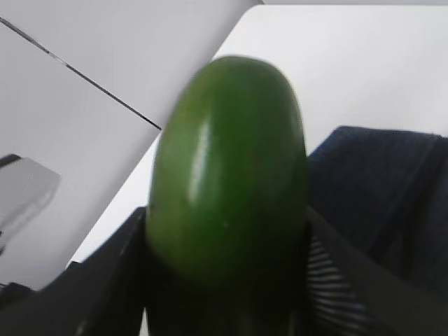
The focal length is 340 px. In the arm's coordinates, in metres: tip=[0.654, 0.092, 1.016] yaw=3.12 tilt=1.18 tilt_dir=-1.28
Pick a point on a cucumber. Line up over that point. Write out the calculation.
Cucumber: pixel (228, 176)
Where the gripper would land: (222, 227)
Offset right in the picture ≈ 0.025 m
Offset up in the picture ≈ -0.006 m (measured parallel to the ground, though from here the point appears above the landing spot)
Picture right, in the arm's axes = (cos(yaw), sin(yaw)) = (cos(3.12), sin(3.12)) = (-1.000, 0.022)
Picture up, in the arm's axes = (-sin(yaw), cos(yaw)) = (-0.022, -1.000)
Move = offset right × picture right + offset up × picture up = 0.025 × (-1.000, 0.022) + (-0.006) × (-0.022, -1.000) = (-0.025, 0.007) m
New position = tip + move = (0.654, 0.092) + (-0.025, 0.007) = (0.629, 0.099) m
Length of the move = √((-0.025)² + 0.007²) = 0.026 m
Lined up already (within 0.02 m)? 0.026 ≥ 0.02, so no
